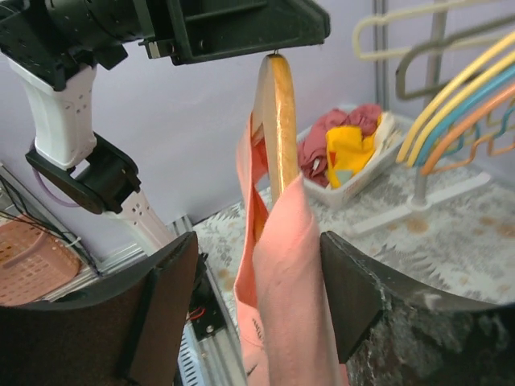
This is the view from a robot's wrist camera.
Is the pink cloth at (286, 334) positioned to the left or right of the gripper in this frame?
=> Confirmed: right.
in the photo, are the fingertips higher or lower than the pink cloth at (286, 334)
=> In the photo, the fingertips appear higher than the pink cloth at (286, 334).
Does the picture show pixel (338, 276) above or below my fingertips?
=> In the picture, pixel (338, 276) is below the fingertips.
